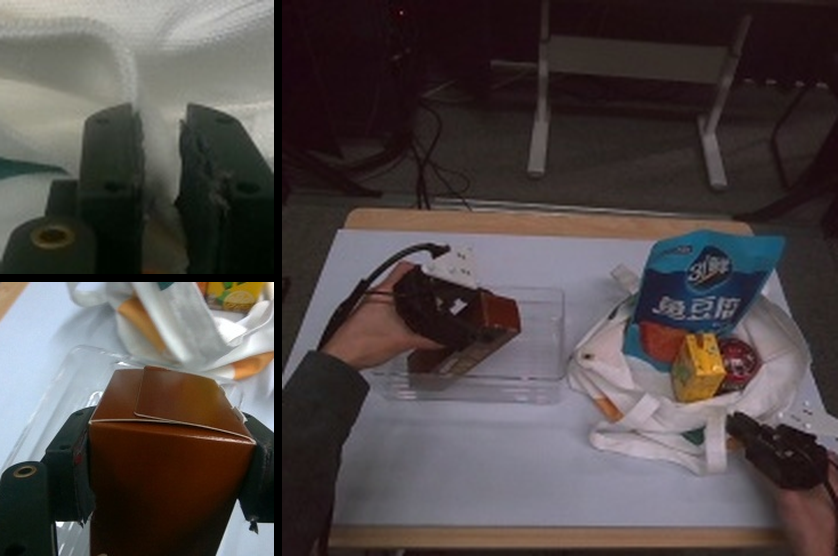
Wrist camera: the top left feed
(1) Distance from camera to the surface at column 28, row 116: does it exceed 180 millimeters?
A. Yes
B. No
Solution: B
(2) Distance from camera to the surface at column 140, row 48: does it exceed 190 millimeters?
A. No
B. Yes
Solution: A
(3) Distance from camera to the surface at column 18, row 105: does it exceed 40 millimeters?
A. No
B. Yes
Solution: B
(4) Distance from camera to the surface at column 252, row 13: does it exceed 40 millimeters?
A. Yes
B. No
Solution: A
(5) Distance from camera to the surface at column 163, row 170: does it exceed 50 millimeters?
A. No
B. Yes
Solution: B
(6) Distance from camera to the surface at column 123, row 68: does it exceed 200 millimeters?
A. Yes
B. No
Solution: B
